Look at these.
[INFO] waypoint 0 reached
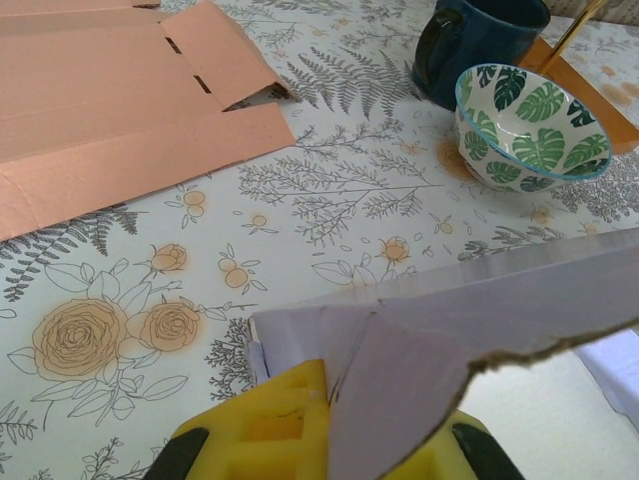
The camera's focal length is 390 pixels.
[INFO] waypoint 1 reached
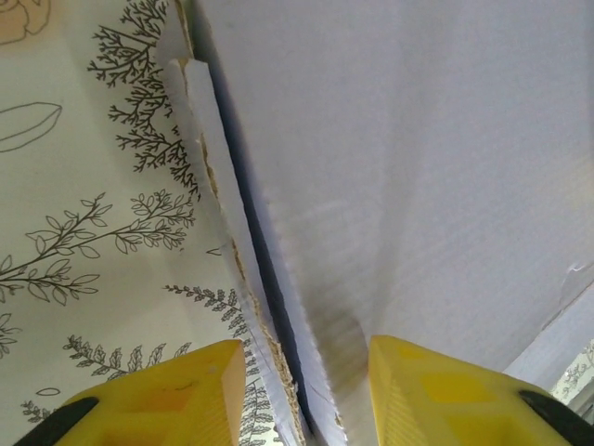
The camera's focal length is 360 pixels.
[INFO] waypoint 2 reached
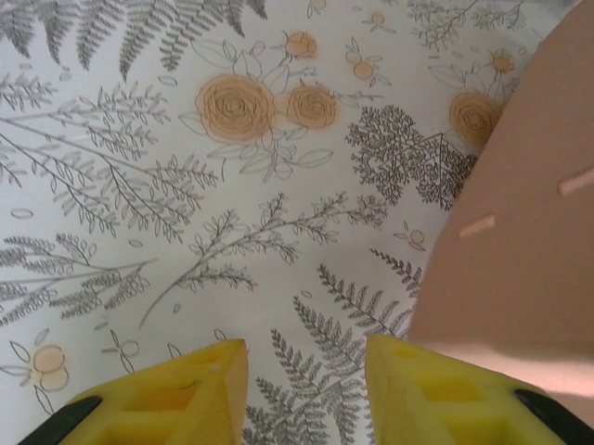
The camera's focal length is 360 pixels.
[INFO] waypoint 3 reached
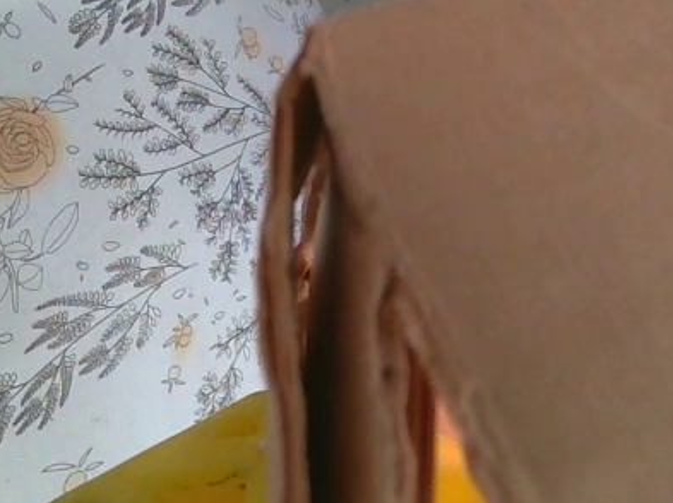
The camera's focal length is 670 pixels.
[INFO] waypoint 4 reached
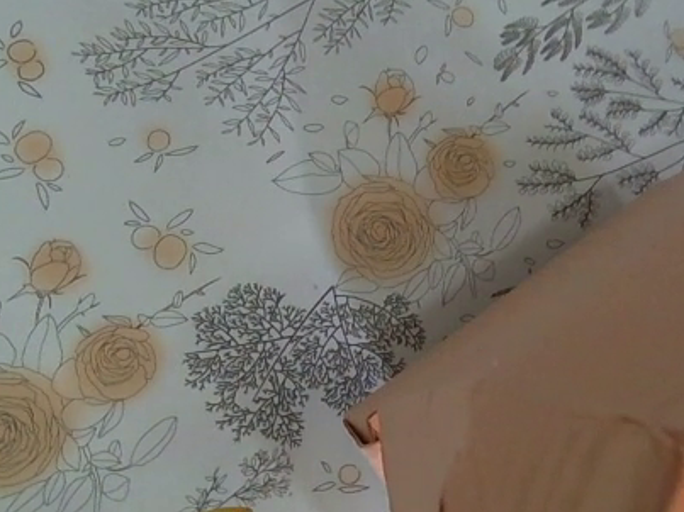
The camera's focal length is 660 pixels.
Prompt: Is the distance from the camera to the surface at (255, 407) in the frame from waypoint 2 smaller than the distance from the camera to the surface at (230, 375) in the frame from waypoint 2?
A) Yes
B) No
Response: B)

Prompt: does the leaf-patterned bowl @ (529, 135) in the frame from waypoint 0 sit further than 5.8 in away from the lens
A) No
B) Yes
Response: B)

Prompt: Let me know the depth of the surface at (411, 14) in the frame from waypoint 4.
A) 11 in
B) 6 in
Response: A)

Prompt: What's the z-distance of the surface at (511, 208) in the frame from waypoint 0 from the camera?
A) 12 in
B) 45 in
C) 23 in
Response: A)

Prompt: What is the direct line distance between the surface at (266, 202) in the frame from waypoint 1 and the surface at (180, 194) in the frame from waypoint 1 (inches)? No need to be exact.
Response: 1 in

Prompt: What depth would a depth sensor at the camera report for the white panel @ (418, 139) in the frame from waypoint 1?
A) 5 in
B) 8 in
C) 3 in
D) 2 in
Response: A)

